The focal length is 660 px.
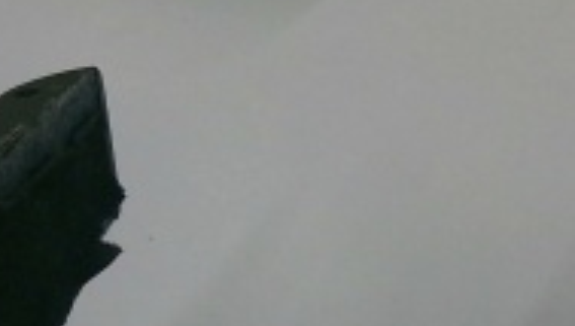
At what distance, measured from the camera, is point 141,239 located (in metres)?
0.193

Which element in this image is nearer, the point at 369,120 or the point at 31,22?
the point at 369,120

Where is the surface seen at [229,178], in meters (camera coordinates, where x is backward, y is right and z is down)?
(-0.202, -0.017, 0.004)

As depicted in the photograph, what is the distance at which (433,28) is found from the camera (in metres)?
0.233

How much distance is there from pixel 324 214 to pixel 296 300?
0.090ft

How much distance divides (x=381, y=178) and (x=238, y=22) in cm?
11.1

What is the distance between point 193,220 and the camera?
7.62 inches

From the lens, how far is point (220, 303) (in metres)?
0.171

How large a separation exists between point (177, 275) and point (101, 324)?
0.072 feet

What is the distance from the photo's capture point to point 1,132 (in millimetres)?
81

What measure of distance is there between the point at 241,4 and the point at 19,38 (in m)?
0.102

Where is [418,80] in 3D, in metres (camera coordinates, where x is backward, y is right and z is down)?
(-0.214, 0.044, -0.027)

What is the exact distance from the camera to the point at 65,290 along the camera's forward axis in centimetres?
8.7

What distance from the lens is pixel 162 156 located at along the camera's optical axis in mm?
218

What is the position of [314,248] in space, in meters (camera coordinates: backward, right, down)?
(-0.175, 0.008, 0.022)

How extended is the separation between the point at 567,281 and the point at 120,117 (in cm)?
15.9

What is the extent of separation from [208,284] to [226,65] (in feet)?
0.323

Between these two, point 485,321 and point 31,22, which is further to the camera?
point 31,22

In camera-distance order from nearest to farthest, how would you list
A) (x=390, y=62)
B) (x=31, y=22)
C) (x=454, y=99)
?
(x=454, y=99), (x=390, y=62), (x=31, y=22)

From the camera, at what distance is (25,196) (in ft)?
0.257

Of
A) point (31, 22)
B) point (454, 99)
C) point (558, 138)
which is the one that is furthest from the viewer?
point (31, 22)

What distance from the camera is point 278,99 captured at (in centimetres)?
22.5

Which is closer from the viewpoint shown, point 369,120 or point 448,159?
point 448,159
